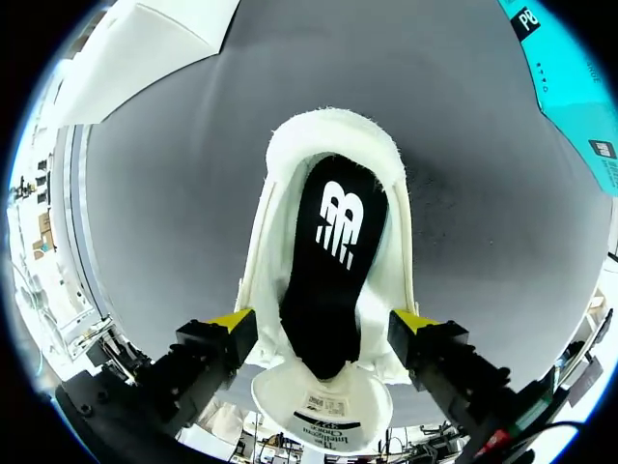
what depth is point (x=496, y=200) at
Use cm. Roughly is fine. 15 cm
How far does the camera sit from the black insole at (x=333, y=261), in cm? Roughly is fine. 14 cm
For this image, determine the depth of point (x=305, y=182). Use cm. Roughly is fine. 13 cm
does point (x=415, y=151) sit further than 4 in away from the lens yes
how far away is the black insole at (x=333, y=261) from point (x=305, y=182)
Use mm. 59 mm
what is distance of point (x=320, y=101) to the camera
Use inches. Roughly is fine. 6 in
